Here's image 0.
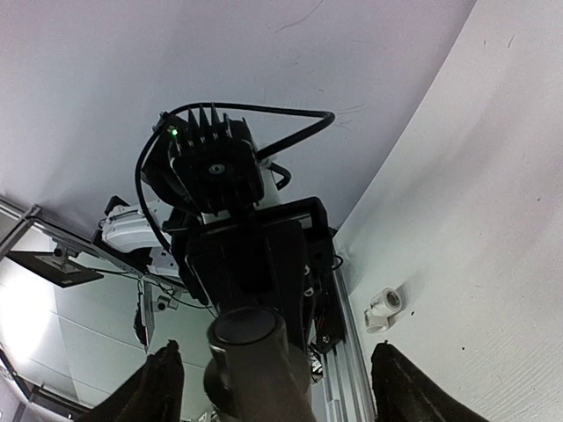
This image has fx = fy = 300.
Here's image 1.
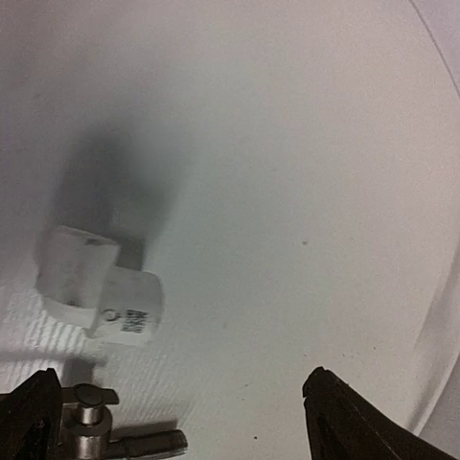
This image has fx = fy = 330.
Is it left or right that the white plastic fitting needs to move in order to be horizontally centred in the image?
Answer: Right
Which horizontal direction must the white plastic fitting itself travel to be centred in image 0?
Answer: Left
